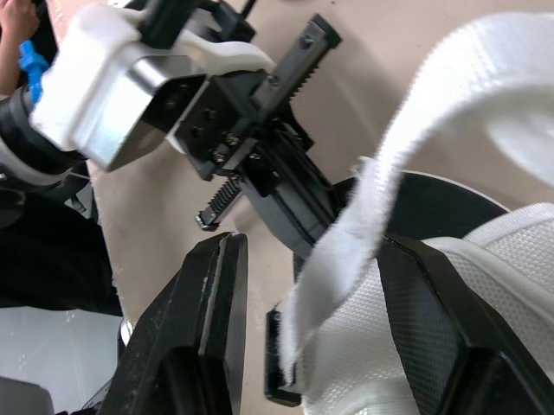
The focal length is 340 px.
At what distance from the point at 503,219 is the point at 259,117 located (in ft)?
0.313

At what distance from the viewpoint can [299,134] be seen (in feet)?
0.562

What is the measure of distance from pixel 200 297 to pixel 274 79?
0.102 meters

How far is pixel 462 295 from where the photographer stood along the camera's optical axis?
0.066 metres

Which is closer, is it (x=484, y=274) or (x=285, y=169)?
(x=484, y=274)

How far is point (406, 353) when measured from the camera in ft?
0.257

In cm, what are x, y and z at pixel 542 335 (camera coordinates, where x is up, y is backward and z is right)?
(-3.5, -9.1, 7.2)

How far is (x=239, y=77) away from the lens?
5.72 inches

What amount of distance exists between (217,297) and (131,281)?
21.9 cm

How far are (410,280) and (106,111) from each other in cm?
9.7

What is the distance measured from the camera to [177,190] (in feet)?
0.821

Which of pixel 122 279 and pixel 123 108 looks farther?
pixel 122 279

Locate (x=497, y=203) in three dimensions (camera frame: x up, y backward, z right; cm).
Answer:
(0.2, -13.2, 8.7)

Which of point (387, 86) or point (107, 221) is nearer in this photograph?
point (387, 86)

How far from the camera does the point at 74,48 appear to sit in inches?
3.76

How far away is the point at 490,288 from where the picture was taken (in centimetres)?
9.4

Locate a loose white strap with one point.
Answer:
(346, 234)

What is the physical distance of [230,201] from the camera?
173 mm
